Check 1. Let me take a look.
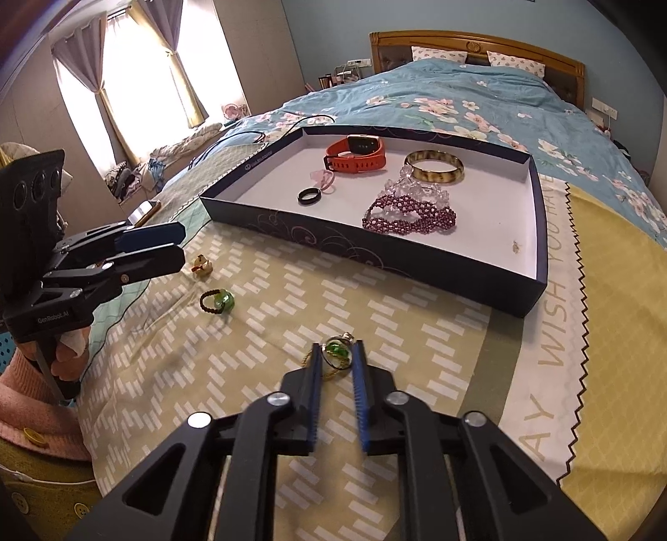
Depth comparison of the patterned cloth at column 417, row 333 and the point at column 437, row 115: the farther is the point at column 437, row 115.
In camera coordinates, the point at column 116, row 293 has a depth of 11 cm.
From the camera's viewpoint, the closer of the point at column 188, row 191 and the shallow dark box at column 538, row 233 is the shallow dark box at column 538, row 233.
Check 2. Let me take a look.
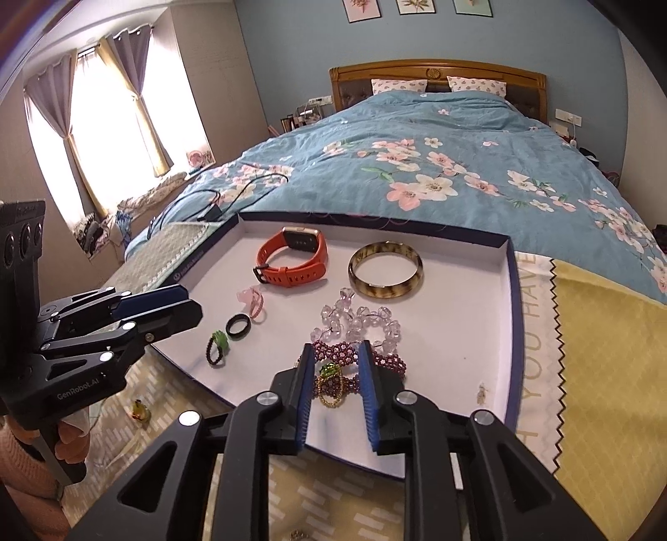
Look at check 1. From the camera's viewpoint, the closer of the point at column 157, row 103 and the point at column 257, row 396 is the point at column 257, row 396.
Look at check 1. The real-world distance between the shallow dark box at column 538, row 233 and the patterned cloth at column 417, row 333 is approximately 11 cm.
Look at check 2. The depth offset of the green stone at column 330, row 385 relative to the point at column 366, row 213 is -27 cm.
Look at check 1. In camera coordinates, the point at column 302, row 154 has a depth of 31 cm.
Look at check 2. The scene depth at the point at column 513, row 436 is 5 cm.
